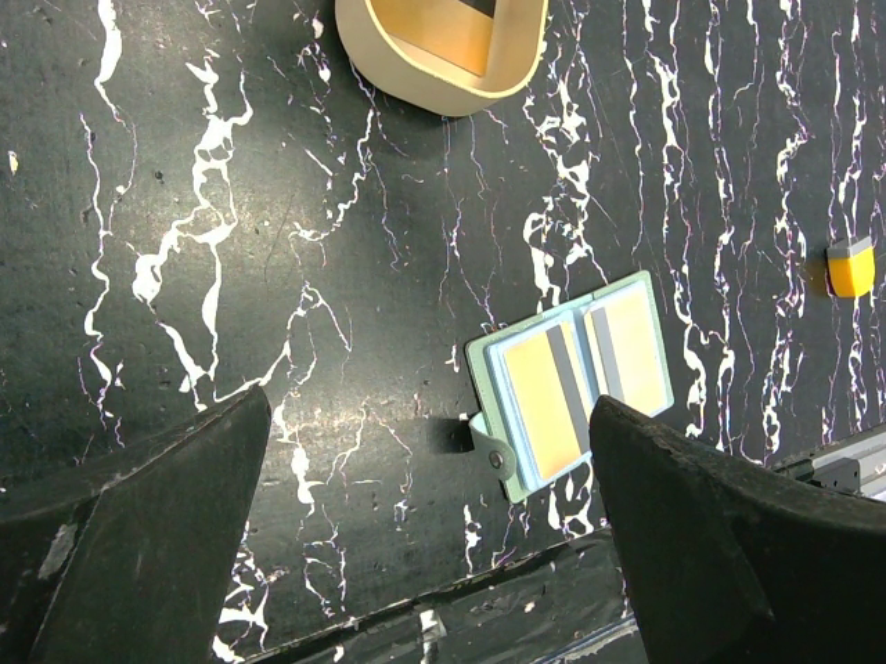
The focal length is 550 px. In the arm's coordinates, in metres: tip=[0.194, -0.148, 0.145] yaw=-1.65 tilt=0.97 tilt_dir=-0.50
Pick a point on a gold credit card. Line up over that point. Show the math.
Gold credit card: at (450, 28)
Spot straight below the gripper: (291, 369)
Error right in the picture ≈ 0.086 m
Error up in the picture ≈ 0.185 m
Picture right, in the arm's axes = (cos(yaw), sin(yaw)) = (cos(-1.65), sin(-1.65)) = (-0.079, -0.997)
Picture up, in the arm's axes = (-sin(yaw), cos(yaw)) = (0.997, -0.079)
Move = error right * picture right + error up * picture up = 0.086 * (-0.079, -0.997) + 0.185 * (0.997, -0.079) = (0.178, -0.100) m
Goal = tip + move = (0.194, -0.148) + (0.178, -0.100) = (0.372, -0.248) m
Distance to move = sqrt(0.178^2 + (-0.100)^2) = 0.204 m
Already lined up (within 0.02 m)? 0.204 >= 0.02, so no
